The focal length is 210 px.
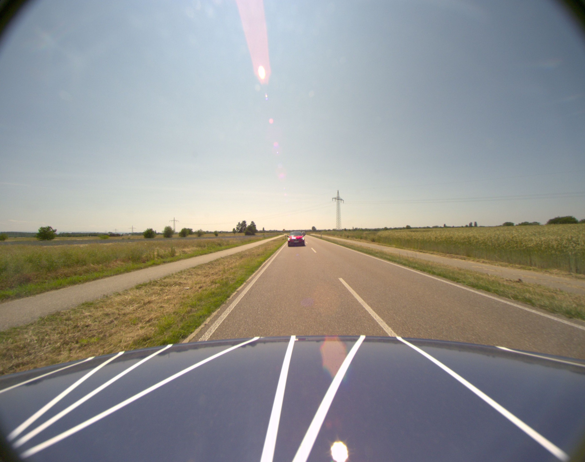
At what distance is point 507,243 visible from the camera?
11.4m

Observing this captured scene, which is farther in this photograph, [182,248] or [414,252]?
[182,248]

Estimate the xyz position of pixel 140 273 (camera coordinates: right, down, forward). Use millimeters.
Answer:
(-7582, 1992, 10199)

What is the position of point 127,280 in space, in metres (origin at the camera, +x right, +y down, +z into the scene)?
(-6.88, 1.97, 8.51)

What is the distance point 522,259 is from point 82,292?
18.8m

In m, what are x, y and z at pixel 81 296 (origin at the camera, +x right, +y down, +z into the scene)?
(-6.71, 1.98, 6.49)

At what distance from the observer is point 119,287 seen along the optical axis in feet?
24.0

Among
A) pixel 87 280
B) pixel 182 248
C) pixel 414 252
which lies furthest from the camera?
pixel 182 248

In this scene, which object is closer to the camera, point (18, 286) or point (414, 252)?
point (18, 286)

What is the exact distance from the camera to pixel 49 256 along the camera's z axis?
871 cm

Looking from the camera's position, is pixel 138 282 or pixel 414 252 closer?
pixel 138 282

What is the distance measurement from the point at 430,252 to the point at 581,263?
7.91 metres

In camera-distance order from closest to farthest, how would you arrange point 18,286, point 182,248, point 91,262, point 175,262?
point 18,286, point 91,262, point 175,262, point 182,248

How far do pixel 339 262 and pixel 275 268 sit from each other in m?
3.47

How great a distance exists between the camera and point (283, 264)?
35.1 ft

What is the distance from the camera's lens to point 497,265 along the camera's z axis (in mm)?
10581

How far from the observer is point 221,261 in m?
13.2

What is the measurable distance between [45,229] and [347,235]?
105396 mm

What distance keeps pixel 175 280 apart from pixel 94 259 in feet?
20.1

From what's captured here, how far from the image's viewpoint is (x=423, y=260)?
1302 centimetres

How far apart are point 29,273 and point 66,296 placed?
233 cm

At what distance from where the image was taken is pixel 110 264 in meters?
10.5

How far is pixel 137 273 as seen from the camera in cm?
1017
